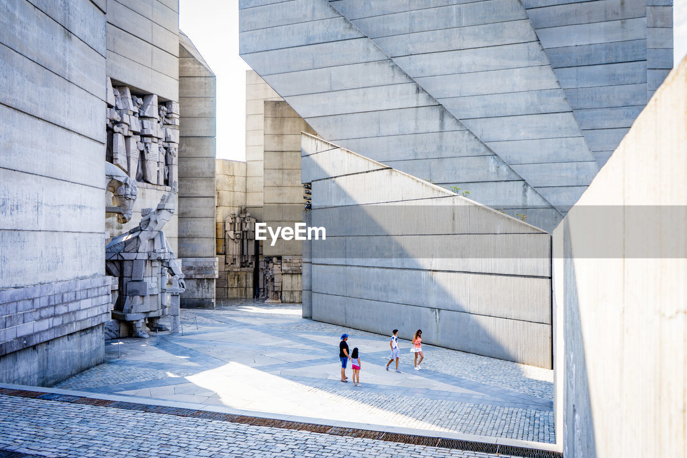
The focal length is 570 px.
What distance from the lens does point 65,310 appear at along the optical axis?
13.6 meters

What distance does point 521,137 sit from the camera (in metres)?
22.5

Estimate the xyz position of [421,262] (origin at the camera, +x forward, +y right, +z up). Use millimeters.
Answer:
(18704, 2575, -1107)

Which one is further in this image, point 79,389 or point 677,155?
point 79,389

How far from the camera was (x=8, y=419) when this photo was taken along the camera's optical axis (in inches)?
334

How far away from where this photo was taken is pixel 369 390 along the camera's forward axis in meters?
12.4

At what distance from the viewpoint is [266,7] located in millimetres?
27376

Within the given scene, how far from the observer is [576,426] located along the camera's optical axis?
18.1ft

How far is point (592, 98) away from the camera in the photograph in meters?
22.8

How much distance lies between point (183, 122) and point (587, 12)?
21092 mm

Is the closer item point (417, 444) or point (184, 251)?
point (417, 444)

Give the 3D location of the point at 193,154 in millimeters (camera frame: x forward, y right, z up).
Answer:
(31756, -8425, 4202)

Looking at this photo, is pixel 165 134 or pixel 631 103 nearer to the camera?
pixel 631 103

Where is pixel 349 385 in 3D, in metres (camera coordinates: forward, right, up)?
(12.94, 0.13, -3.58)

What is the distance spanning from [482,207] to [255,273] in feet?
83.2

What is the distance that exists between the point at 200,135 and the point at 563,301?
26.7 m

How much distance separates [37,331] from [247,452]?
733 centimetres

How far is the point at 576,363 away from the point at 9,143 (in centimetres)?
1134

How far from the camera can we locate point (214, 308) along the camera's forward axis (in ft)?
103

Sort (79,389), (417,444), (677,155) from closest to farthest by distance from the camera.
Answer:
(677,155) < (417,444) < (79,389)

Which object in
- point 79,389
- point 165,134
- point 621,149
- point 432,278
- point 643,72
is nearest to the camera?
point 621,149

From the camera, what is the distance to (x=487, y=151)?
2273 centimetres

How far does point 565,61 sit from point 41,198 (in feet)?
65.4
